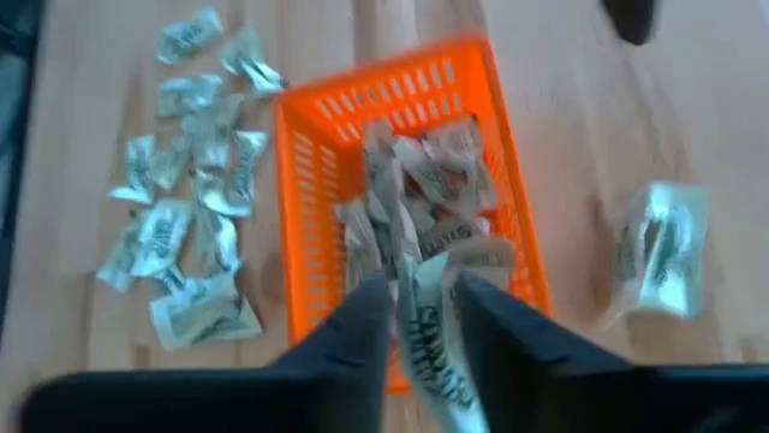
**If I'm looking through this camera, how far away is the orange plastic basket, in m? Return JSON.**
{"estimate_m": 0.224}

